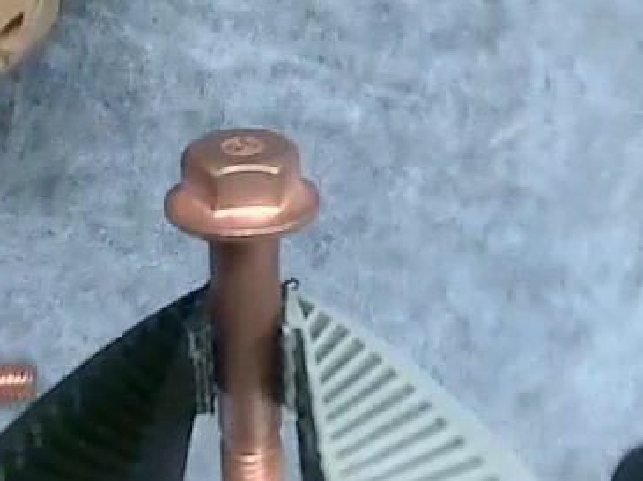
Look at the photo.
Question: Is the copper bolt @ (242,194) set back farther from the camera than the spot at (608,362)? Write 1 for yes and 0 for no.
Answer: 0

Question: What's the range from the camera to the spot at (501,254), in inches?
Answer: 7.6 in

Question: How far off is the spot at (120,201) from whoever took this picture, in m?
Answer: 0.172 m

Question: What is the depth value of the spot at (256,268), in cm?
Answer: 11.7 cm

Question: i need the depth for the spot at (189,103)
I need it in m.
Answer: 0.167 m

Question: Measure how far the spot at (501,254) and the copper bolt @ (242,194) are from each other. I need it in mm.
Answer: 98 mm

